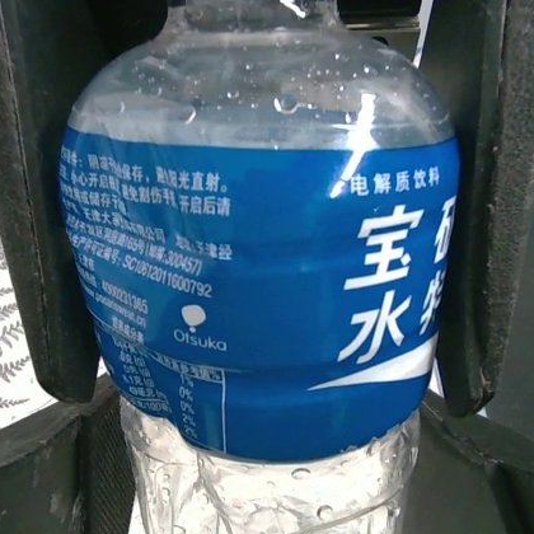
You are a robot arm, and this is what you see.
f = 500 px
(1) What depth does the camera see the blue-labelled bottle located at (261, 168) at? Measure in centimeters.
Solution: approximately 5.8 cm
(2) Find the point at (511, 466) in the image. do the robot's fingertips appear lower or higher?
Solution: higher
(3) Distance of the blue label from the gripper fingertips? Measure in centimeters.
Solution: approximately 9.0 cm
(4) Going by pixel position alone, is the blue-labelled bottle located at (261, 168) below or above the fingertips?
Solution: above
